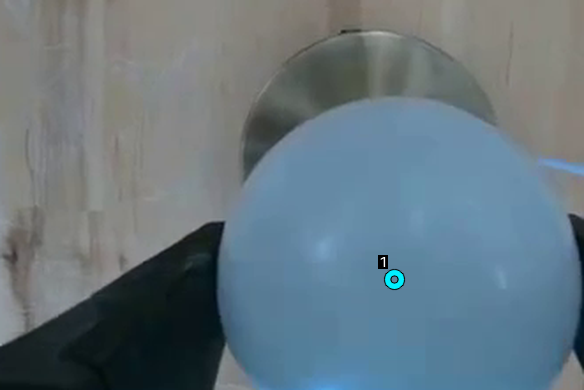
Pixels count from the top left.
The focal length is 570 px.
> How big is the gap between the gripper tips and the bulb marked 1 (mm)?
Something like 27 mm.
